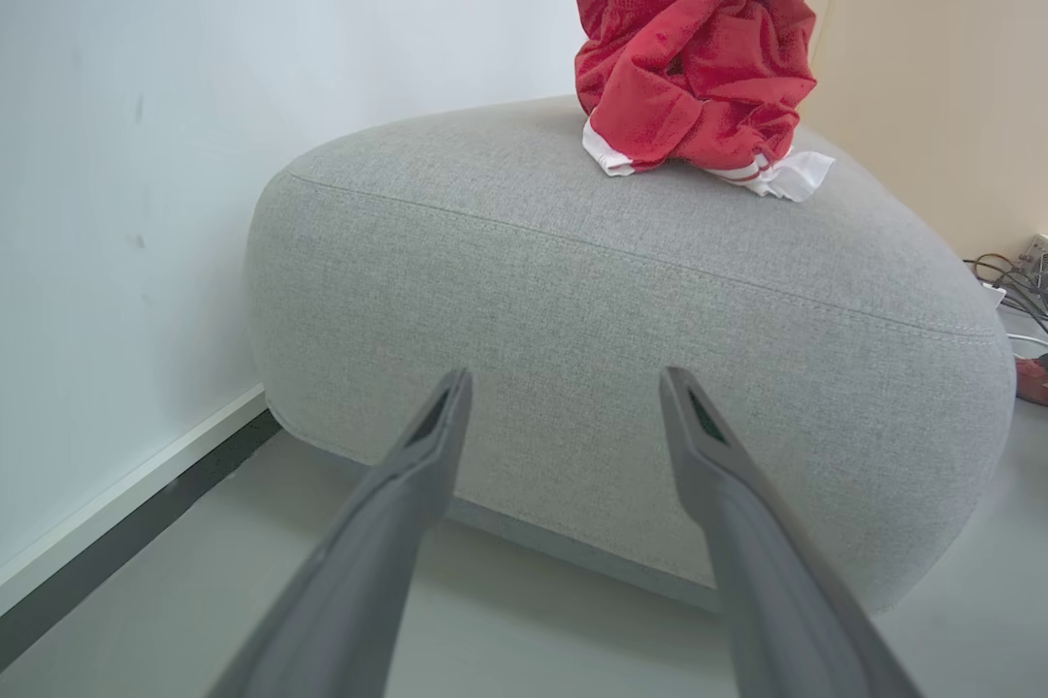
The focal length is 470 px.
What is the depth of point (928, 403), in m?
0.240
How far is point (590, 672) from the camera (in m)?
0.358
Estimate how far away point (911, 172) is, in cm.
108.4
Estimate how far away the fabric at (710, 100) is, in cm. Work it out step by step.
Real size ≈ 14.9 cm
Endpoints: (580, 100), (801, 100)
Size in the image = 801 - 580 = 221 px
Distance = focal length * real size / size in the image = 470 * 14.9 / 221 = 31.7 cm
